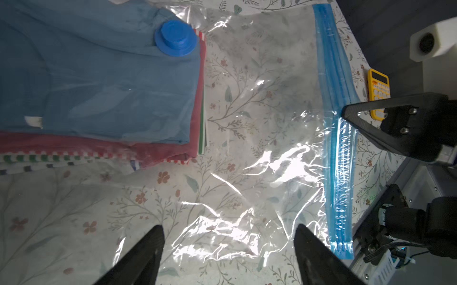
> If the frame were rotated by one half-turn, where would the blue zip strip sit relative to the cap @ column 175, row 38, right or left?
left
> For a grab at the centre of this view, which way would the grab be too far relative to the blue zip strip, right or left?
left
